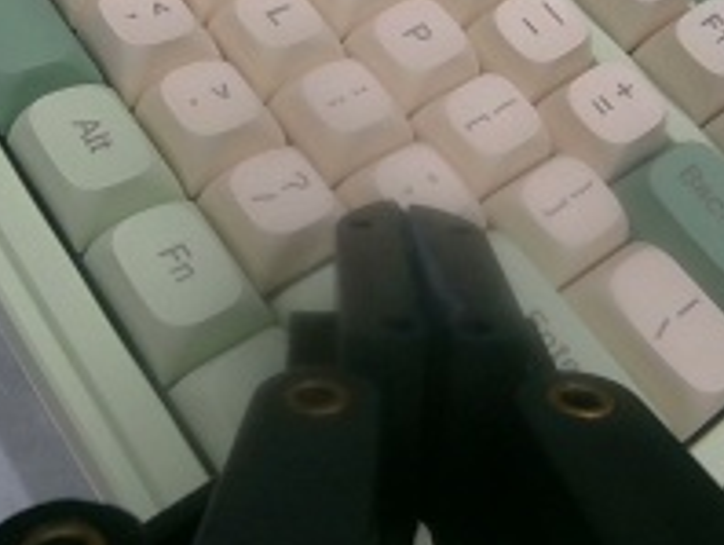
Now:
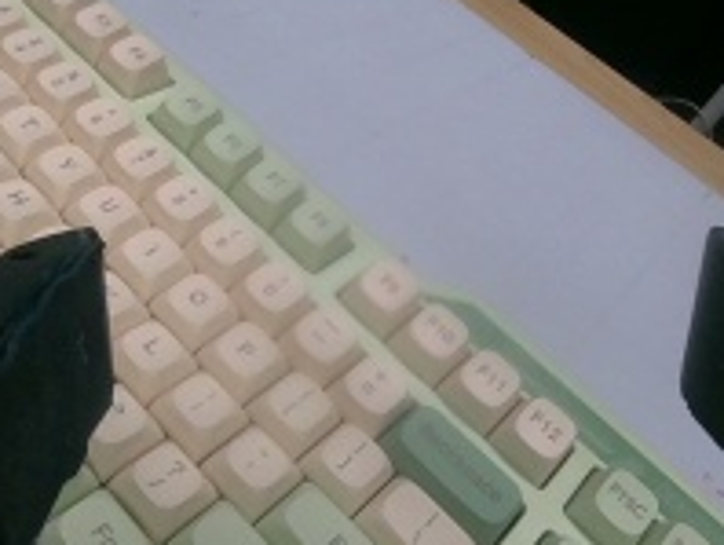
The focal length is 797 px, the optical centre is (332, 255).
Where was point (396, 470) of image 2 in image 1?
[635, 229]
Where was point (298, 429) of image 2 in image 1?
[486, 152]
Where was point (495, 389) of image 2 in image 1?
out of view
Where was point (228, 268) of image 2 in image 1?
out of view
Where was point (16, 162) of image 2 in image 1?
out of view
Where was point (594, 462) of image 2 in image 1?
out of view
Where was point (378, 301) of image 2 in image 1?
out of view
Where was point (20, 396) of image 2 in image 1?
on the gripper
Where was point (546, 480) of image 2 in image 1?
out of view
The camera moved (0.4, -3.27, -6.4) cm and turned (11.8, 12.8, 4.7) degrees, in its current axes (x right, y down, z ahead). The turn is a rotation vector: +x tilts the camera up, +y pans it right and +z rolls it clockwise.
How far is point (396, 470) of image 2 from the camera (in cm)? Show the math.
Same point in image 1: (635, 229)
Lens distortion: small
With the camera's turn undone = (635, 229) rotated by (-11.8, -12.8, -4.7) degrees = (450, 375)
Disparity in y = 375 − 470 = -95 px
Pixels from centre = 375 − 255 = 120 px
Depth = (focal length × move down − pixels from centre × move ahead) ÷ disparity = (797 × (-3.27) − 120 × (-6.4)) ÷ (-95) = (-2606.19 − (-768)) ÷ (-95) = -1838.19 ÷ (-95) = 19.3 cm
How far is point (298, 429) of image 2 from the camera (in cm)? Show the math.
Same point in image 1: (486, 152)
Lens distortion: small
With the camera's turn undone = (486, 152) rotated by (-11.8, -12.8, -4.7) degrees = (303, 313)
Disparity in y = 313 − 429 = -116 px
Pixels from centre = 313 − 255 = 58 px
Depth = (focal length × move down − pixels from centre × move ahead) ÷ disparity = (797 × (-3.27) − 58 × (-6.4)) ÷ (-116) = (-2606.19 − (-371.2)) ÷ (-116) = -2234.99 ÷ (-116) = 19.3 cm
